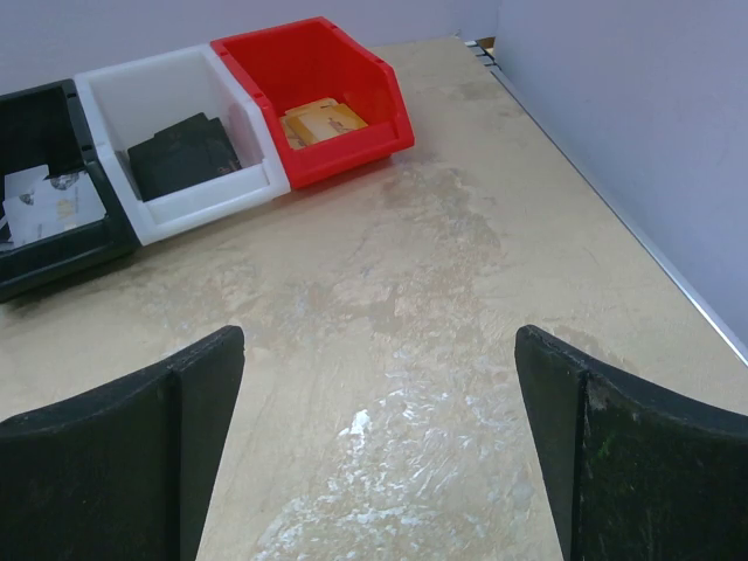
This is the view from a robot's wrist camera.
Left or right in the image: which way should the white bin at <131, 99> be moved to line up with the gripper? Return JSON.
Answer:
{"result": "right"}
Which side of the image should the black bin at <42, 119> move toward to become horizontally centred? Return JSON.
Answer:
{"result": "right"}
